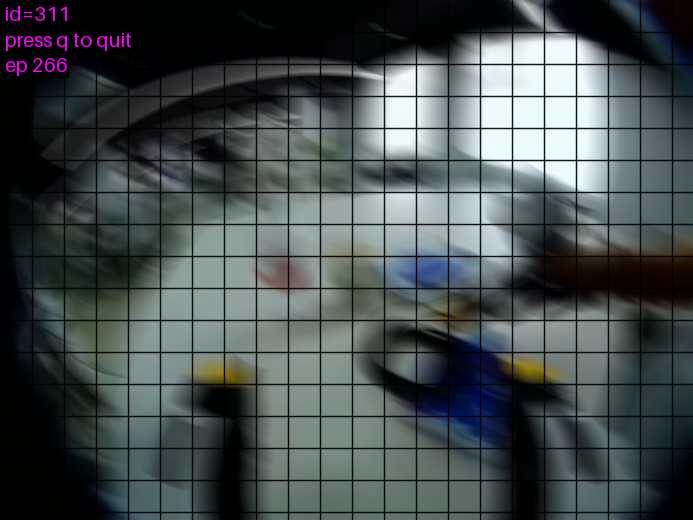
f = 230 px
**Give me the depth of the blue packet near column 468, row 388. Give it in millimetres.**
Approximately 191 millimetres.

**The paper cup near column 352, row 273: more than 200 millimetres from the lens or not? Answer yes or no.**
Yes.

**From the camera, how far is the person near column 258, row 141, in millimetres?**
Approximately 2013 millimetres.

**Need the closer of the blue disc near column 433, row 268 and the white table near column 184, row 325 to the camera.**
The white table.

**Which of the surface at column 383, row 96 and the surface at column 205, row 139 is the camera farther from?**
The surface at column 383, row 96.

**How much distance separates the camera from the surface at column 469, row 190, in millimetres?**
Approximately 1233 millimetres.

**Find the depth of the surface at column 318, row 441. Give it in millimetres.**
Approximately 160 millimetres.

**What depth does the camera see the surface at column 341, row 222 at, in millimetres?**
Approximately 663 millimetres.

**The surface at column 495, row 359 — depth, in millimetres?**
Approximately 217 millimetres.

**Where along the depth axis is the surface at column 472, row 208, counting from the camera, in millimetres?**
Approximately 850 millimetres.

